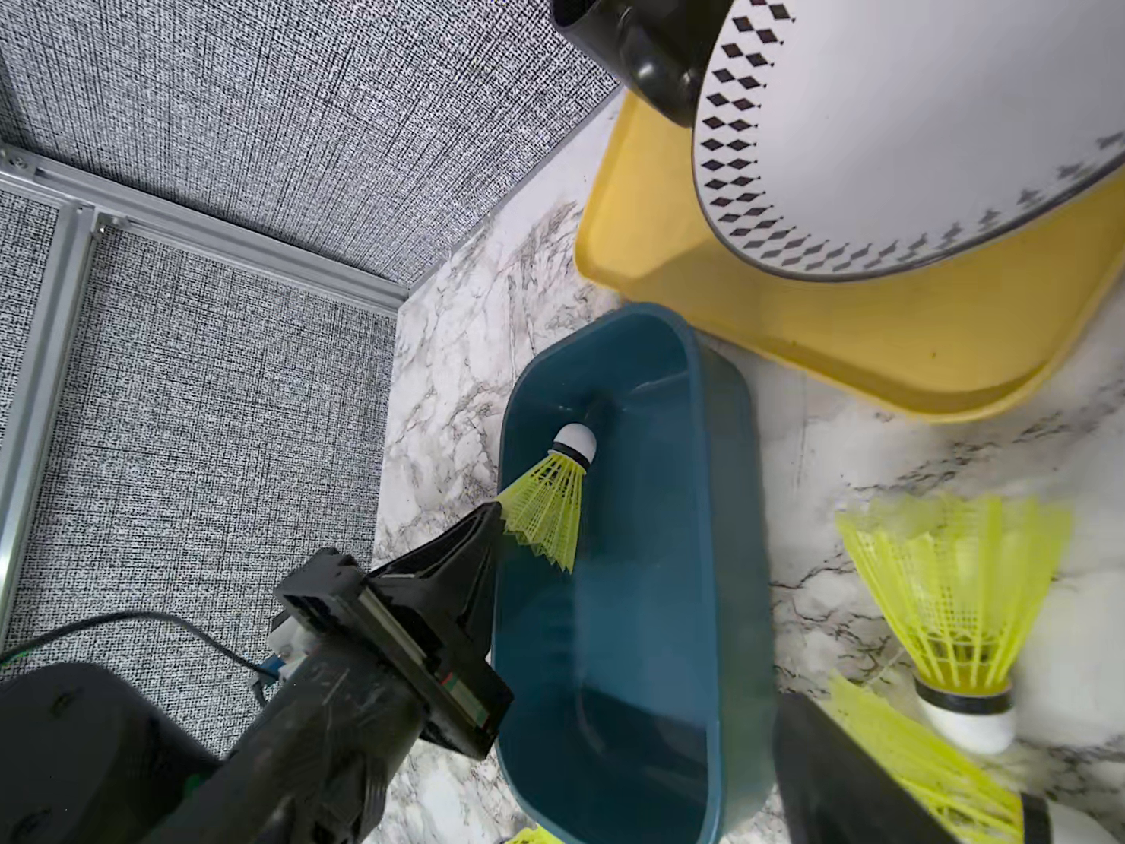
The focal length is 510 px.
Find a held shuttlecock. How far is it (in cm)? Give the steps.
Position in the image: (548, 497)
Opposite edges: (510, 485), (582, 499)
Size in pixels = √((582 - 510)² + (499 - 485)²) = 73 px
Actual size ≈ 4.6 cm
Distance = focal length · actual size / size in pixels = 510 · 4.6 / 73 = 32.1 cm
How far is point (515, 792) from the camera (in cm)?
27.8
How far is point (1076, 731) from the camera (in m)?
0.16
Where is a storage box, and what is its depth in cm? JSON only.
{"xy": [727, 554], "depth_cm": 21.6}
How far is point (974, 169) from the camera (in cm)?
20.0
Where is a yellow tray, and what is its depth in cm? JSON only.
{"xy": [822, 339], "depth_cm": 24.5}
